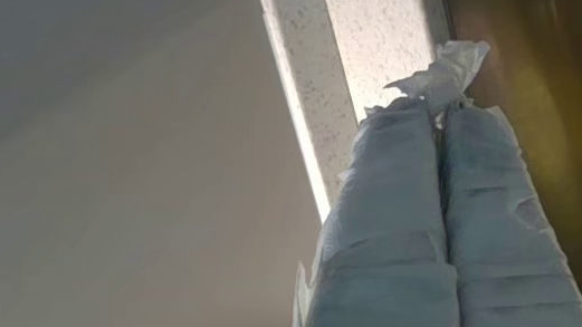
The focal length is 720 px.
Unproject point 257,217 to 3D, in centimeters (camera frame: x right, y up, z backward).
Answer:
(-2.5, -4.3, -59.2)

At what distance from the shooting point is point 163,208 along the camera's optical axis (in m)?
0.572

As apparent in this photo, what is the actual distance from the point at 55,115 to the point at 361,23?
231 millimetres

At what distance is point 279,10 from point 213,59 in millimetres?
64

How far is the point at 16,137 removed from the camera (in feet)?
1.768

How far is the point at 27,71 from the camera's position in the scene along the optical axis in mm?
537

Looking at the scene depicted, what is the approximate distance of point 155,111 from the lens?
1.848ft

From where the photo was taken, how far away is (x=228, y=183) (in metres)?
0.584

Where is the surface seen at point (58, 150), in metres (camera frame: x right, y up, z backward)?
(-0.167, 0.010, -0.548)

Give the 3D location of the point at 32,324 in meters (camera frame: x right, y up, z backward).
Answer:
(-0.189, -0.119, -0.555)

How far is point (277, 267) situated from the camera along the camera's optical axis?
60.2cm

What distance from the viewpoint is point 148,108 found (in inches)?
22.11

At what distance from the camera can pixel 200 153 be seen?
575 mm

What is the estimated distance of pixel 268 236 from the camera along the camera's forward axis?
0.597 m

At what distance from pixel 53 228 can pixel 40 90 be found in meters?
0.101

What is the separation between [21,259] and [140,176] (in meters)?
0.103
